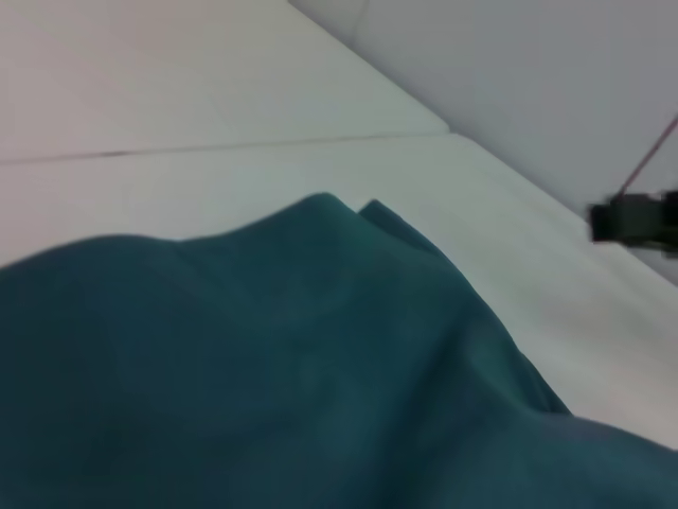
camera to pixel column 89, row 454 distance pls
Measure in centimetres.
21.2 cm
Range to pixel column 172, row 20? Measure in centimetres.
61.6 cm
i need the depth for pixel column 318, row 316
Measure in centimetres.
32.0 cm
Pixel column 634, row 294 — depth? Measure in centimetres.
58.7 cm
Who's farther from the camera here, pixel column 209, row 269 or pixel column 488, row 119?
pixel column 488, row 119
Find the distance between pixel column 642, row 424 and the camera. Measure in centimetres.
41.0 cm
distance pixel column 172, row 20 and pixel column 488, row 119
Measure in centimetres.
36.5 cm
